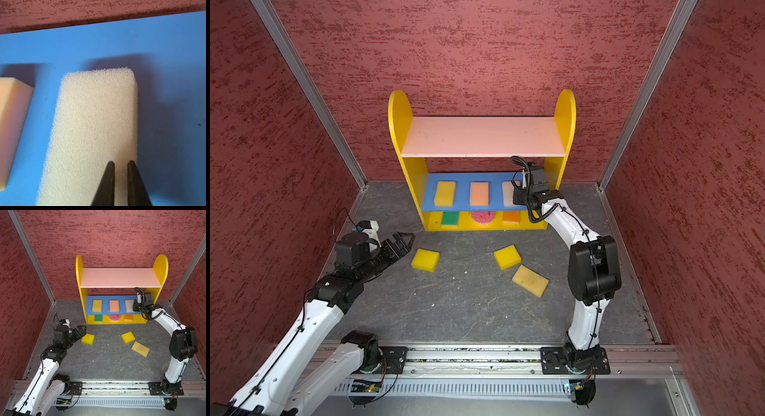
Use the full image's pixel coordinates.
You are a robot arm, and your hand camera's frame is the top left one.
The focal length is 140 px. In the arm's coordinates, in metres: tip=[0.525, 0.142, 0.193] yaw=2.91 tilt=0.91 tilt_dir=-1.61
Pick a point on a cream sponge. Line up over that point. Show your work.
Cream sponge: pixel (94, 130)
Where the gripper would land: (117, 169)
Gap right in the picture ≈ -0.018 m
Gap up in the picture ≈ 0.025 m
Picture right, in the arm's axes = (cos(yaw), sin(yaw)) = (cos(2.91), sin(2.91)) = (-0.973, 0.230)
Picture up, in the arm's axes = (-sin(yaw), cos(yaw)) = (-0.230, -0.973)
Move = gap right × picture right + gap up × picture up = -0.018 × (-0.973, 0.230) + 0.025 × (-0.230, -0.973) = (0.012, -0.028) m
Target = tip + move = (0.525, 0.142) + (0.012, -0.028) = (0.537, 0.114) m
Length of the move = √(0.012² + (-0.028)²) = 0.030 m
Lined up already (within 0.02 m)? 0.030 ≥ 0.02, so no
